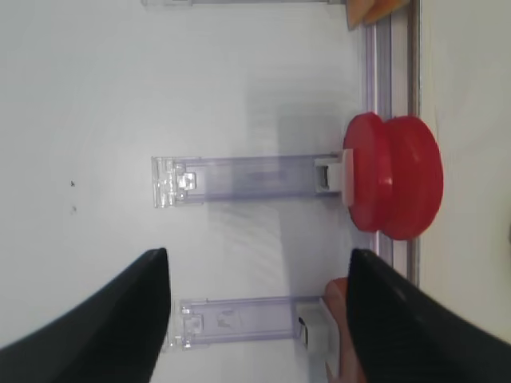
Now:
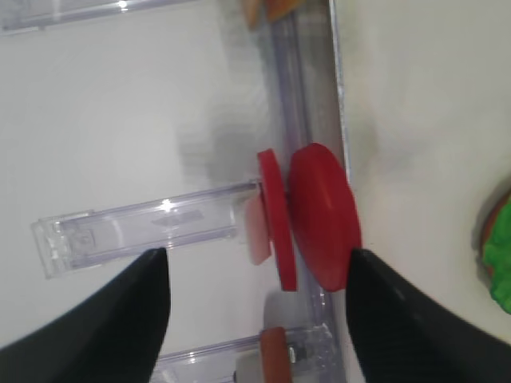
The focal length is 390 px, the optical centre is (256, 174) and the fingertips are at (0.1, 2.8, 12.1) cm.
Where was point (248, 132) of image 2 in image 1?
[335, 114]
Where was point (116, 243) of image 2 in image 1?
[212, 189]
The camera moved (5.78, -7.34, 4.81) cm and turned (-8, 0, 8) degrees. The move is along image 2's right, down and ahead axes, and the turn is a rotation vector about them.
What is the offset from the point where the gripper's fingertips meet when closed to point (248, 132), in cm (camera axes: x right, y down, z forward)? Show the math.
Match in image 1: (335, 114)
Lens distortion: small
Without the rotation = (335, 114) rotated by (8, 0, -8) degrees = (324, 46)
Parallax in y = 46 - 132 = -86 px
Pixels from centre = 46 - 174 = -128 px
Depth = (focal length * move down - pixels from centre * move ahead) / parallax = (390 * (-7.34) - (-128) * 4.81) / (-86) = (-2862.6 - (-615.68)) / (-86) = -2246.92 / (-86) = 26.1 cm
Right of the camera = (x - centre x) * depth / focal length = (248 - 256) * 26.1 / 390 = -0.5 cm
Down from the camera = (y - centre y) * depth / focal length = (132 - 174) * 26.1 / 390 = -2.8 cm
Offset = (right, down, depth) - fingertips = (-0.5, -2.8, 26.1) - (0.1, 2.8, 12.1) = (-0.6, -5.6, 14.0) cm
Would closing now pinch that exact spot? no
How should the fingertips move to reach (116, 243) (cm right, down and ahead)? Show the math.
Match in image 1: (212, 189)
Lens distortion: small
Without the rotation = (212, 189) rotated by (8, 0, -8) degrees = (211, 141)
Parallax in y = 141 - 243 = -102 px
Pixels from centre = 141 - 174 = -33 px
Depth = (focal length * move down - pixels from centre * move ahead) / parallax = (390 * (-7.34) - (-33) * 4.81) / (-102) = (-2862.6 - (-158.73)) / (-102) = -2703.87 / (-102) = 26.5 cm
Right of the camera = (x - centre x) * depth / focal length = (116 - 256) * 26.5 / 390 = -9.5 cm
Down from the camera = (y - centre y) * depth / focal length = (243 - 174) * 26.5 / 390 = 4.7 cm
Offset = (right, down, depth) - fingertips = (-9.5, 4.7, 26.5) - (0.1, 2.8, 12.1) = (-9.6, 1.9, 14.4) cm
Would closing now pinch that exact spot? no
